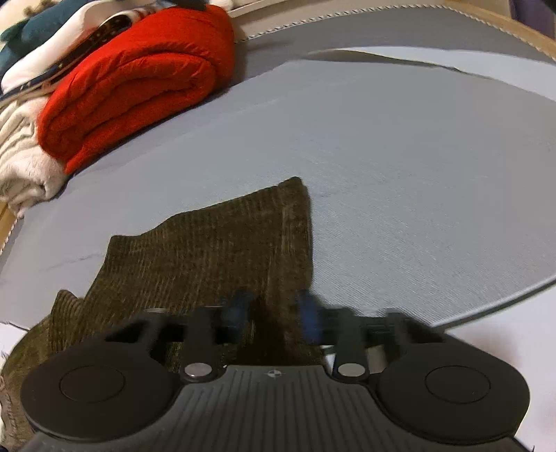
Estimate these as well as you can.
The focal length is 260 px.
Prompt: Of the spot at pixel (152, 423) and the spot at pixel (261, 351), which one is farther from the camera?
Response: spot at pixel (261, 351)

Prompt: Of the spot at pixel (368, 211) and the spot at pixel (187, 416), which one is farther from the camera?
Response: spot at pixel (368, 211)

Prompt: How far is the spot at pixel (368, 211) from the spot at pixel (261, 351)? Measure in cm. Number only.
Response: 11.9

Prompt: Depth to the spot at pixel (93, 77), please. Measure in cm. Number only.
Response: 34.8

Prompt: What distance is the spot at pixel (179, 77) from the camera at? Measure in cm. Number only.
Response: 39.9

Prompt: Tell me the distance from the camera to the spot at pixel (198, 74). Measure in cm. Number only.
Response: 40.3

